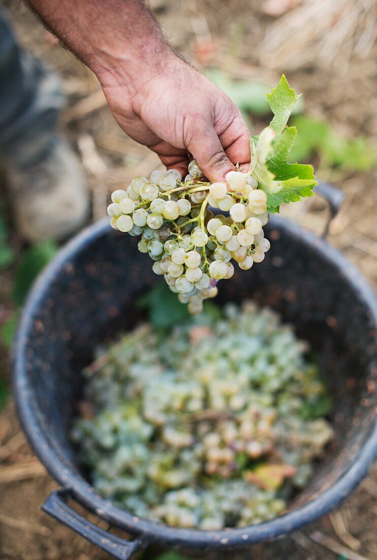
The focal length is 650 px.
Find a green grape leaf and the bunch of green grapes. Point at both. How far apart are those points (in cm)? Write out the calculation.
Green grape leaf: pixel (279, 152), depth: about 52.1 cm
Bunch of green grapes: pixel (194, 228), depth: about 54.3 cm
Offset across the image: about 9.0 cm
Depth offset = 54.3 - 52.1 = 2.2 cm
Straight-line distance = sqrt(offset across the image^2 + depth offset^2) = sqrt(9.0^2 + 2.2^2) = 9.3 cm
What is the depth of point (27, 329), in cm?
74.2
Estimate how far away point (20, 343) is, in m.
0.726
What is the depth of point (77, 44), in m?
0.622
